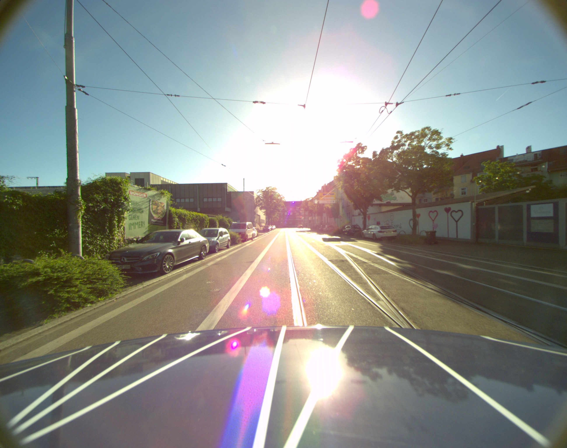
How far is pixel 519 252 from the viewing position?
987 centimetres

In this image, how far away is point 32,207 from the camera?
19.3ft

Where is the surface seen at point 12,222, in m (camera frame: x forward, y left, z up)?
(5.53, 7.56, 0.10)

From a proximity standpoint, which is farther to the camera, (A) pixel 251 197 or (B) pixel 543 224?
(A) pixel 251 197

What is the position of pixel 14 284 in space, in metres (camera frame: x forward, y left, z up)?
(3.59, 4.86, -1.04)

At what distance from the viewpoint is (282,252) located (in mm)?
11973

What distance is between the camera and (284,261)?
8.95m

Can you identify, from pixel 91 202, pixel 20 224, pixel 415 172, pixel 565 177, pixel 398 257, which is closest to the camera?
pixel 20 224

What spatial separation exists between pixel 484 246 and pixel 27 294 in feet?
62.0

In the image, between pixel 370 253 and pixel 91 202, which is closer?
pixel 91 202

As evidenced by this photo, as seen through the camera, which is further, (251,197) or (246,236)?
(251,197)

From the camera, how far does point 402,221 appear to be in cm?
2077

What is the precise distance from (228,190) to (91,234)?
50.0 metres

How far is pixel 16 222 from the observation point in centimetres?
559

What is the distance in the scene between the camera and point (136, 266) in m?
5.83

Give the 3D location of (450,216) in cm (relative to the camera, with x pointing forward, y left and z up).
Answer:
(1471, -1226, 71)

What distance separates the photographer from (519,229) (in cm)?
1060

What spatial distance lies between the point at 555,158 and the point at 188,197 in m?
84.9

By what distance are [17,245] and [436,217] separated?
22.4 m

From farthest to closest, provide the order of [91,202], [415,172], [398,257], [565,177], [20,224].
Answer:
[565,177] → [415,172] → [398,257] → [91,202] → [20,224]

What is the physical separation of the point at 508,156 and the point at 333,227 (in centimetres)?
4703

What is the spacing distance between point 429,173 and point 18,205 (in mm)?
19665

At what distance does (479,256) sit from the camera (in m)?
9.57
